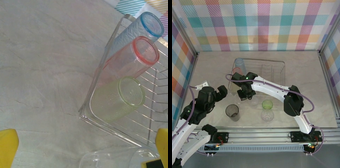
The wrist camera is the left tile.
the pink-red cup @ (133, 59) left/right of gripper:
right
alignment offset from the gripper's centerline to the blue cup @ (143, 29):
right: 121 millimeters and up: 50 millimeters
left or right from the jaws to the yellow-green cup @ (119, 98):
right
